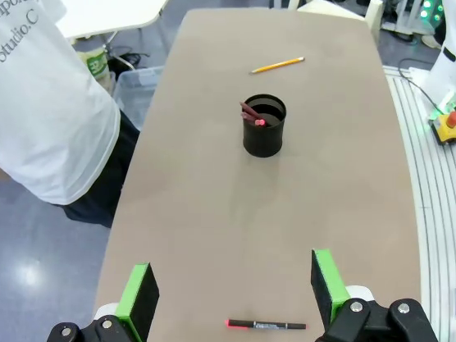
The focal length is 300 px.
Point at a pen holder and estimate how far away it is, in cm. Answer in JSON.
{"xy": [264, 130], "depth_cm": 52.3}
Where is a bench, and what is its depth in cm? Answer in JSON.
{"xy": [212, 225], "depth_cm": 54.0}
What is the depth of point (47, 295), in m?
1.39
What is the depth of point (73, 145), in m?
0.64
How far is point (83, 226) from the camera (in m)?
1.56
